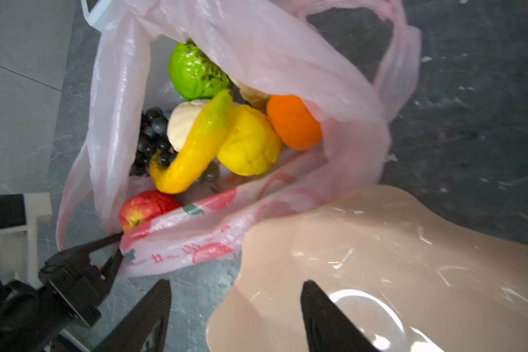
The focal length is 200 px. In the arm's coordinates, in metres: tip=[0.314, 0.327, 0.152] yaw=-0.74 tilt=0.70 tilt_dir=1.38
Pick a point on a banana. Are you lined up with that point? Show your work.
Banana: pixel (199, 143)
Where the gripper would land if lowered vertically: (273, 249)
Error right in the image ≈ -0.057 m
Error up in the image ≈ 0.088 m
Image right, in the arm's axes = (cos(yaw), sin(yaw)) = (cos(-0.74), sin(-0.74)) = (0.738, -0.674)
Image up, in the arm's axes = (-sin(yaw), cos(yaw)) = (0.674, 0.738)
Move = error right * image right + error up * image up = -0.057 * (0.738, -0.674) + 0.088 * (0.674, 0.738) = (0.017, 0.103) m
Goal = tip + move = (0.314, 0.327) + (0.017, 0.103) = (0.331, 0.430) m
Distance to move = sqrt(0.017^2 + 0.103^2) = 0.104 m
Lined up (within 0.02 m)? 0.104 >= 0.02, so no
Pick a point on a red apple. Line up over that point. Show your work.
Red apple: pixel (143, 208)
Where the gripper would land if lowered vertically: (273, 249)
Error right in the image ≈ -0.149 m
Error up in the image ≈ 0.032 m
Image right, in the arm's axes = (cos(yaw), sin(yaw)) = (cos(-0.74), sin(-0.74)) = (0.738, -0.674)
Image up, in the arm's axes = (-sin(yaw), cos(yaw)) = (0.674, 0.738)
Move = error right * image right + error up * image up = -0.149 * (0.738, -0.674) + 0.032 * (0.674, 0.738) = (-0.088, 0.124) m
Goal = tip + move = (0.314, 0.327) + (-0.088, 0.124) = (0.226, 0.451) m
Distance to move = sqrt((-0.088)^2 + 0.124^2) = 0.152 m
Lined up before moving (within 0.02 m)? 0.152 >= 0.02, so no
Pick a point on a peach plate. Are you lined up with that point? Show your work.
Peach plate: pixel (394, 244)
Where the gripper would land if lowered vertically: (273, 249)
Error right in the image ≈ 0.088 m
Error up in the image ≈ 0.011 m
Image right, in the arm's axes = (cos(yaw), sin(yaw)) = (cos(-0.74), sin(-0.74)) = (0.738, -0.674)
Image up, in the arm's axes = (-sin(yaw), cos(yaw)) = (0.674, 0.738)
Move = error right * image right + error up * image up = 0.088 * (0.738, -0.674) + 0.011 * (0.674, 0.738) = (0.072, -0.051) m
Goal = tip + move = (0.314, 0.327) + (0.072, -0.051) = (0.386, 0.276) m
Distance to move = sqrt(0.072^2 + (-0.051)^2) = 0.088 m
Lined up (within 0.02 m)? 0.088 >= 0.02, so no
